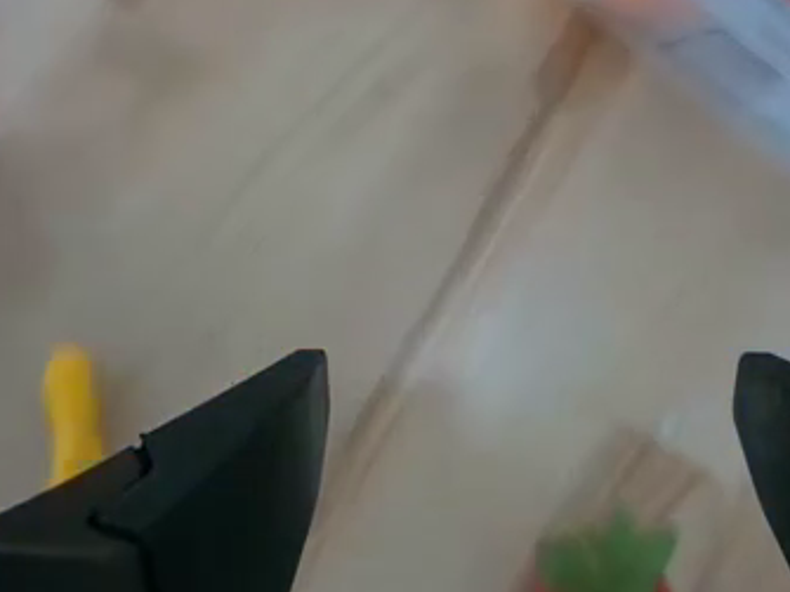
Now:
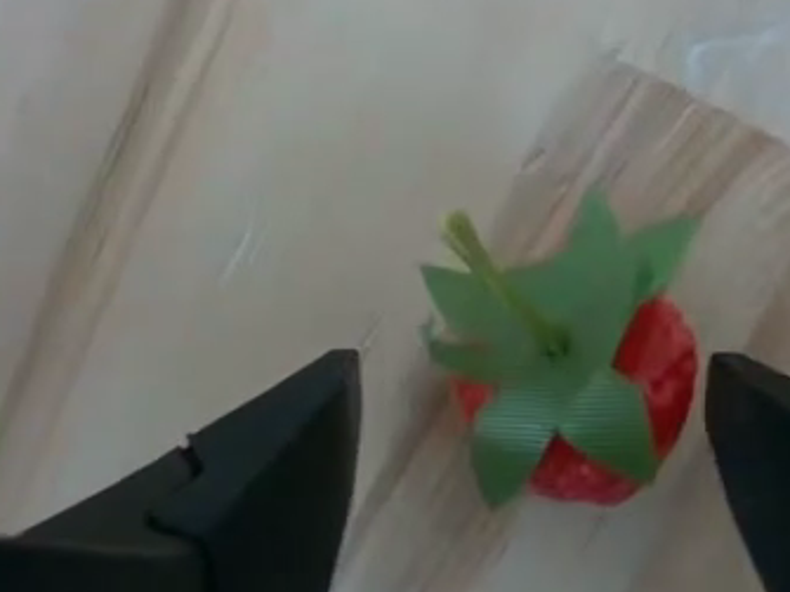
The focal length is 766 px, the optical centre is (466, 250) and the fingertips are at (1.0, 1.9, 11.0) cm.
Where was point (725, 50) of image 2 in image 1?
[681, 424]
